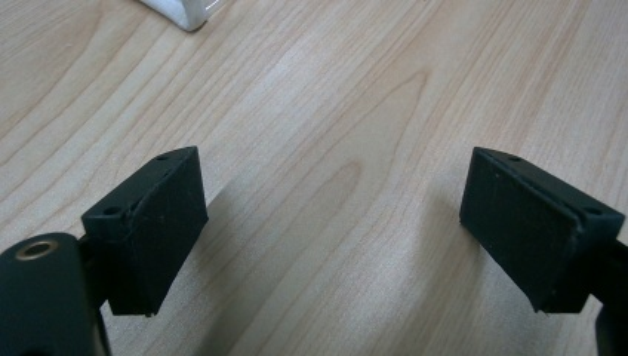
**Question:** If I'm looking through this camera, how far away is the surface at [520, 206]?
**Answer:** 72 millimeters.

**Question:** Camera-to-surface at [520, 141] range?
**Answer:** 117 millimeters.

**Question:** I'd like the distance from the camera to the surface at [126, 14].
**Answer:** 136 millimeters.

**Question:** Which is further into the scene, the surface at [477, 203] or the surface at [254, 177]?
**Answer:** The surface at [254, 177].

**Question:** depth of the surface at [59, 143]
**Answer:** 112 millimeters.

